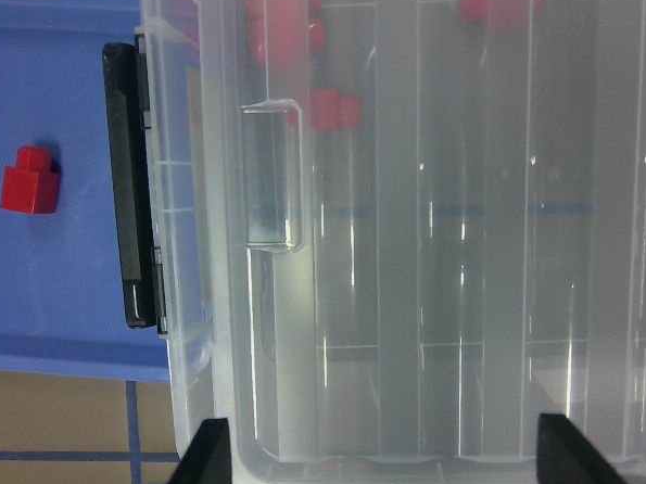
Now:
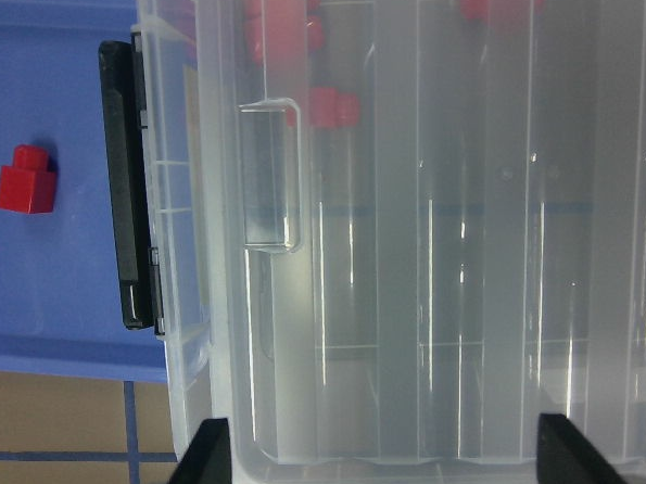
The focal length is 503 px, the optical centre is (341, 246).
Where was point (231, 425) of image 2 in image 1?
[233, 425]
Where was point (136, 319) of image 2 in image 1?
[138, 318]
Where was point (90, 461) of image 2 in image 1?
[92, 461]
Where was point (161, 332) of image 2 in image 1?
[163, 331]
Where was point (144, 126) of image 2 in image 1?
[148, 127]
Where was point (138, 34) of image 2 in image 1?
[141, 35]
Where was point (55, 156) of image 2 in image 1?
[59, 157]
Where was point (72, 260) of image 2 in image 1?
[74, 261]
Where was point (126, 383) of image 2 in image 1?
[128, 383]
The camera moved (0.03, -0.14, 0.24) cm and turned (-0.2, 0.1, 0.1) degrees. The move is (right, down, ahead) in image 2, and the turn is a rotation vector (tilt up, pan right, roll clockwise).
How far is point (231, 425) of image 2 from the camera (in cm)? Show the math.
Same point in image 1: (233, 425)
Lens distortion: small
Corrected for the turn = (233, 425) rotated by (0.2, -0.1, -0.1) degrees = (233, 423)
Disparity in x = 233 - 231 = 2 px, too small to triangulate
Depth by eye: about 30.7 cm
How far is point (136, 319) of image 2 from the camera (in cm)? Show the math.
Same point in image 1: (138, 318)
Lens distortion: small
Corrected for the turn = (138, 318) rotated by (0.2, -0.1, -0.1) degrees = (137, 317)
Disparity in y = 317 - 319 = -2 px, too small to triangulate
Depth by eye: about 32.3 cm
